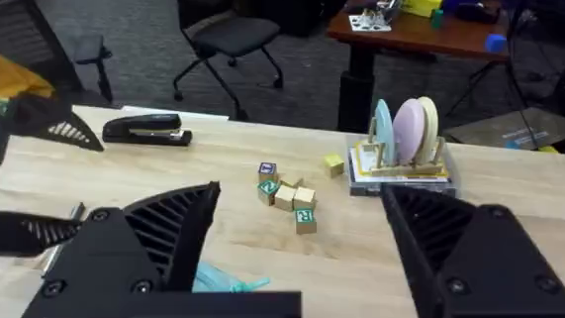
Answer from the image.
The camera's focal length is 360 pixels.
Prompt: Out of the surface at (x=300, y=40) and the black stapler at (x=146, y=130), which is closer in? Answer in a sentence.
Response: The closer one is the black stapler at (x=146, y=130).

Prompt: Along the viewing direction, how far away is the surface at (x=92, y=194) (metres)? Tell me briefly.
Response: Approximately 0.67 metres.

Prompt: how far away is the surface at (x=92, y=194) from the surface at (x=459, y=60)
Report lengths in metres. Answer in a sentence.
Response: My estimate is 2.89 metres.

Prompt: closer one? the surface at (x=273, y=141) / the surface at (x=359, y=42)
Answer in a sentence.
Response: The closer one is the surface at (x=273, y=141).

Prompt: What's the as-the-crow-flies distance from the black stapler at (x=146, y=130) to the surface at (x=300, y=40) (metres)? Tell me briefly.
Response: Best guess: 2.63 metres.

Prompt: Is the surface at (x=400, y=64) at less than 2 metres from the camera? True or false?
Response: False.

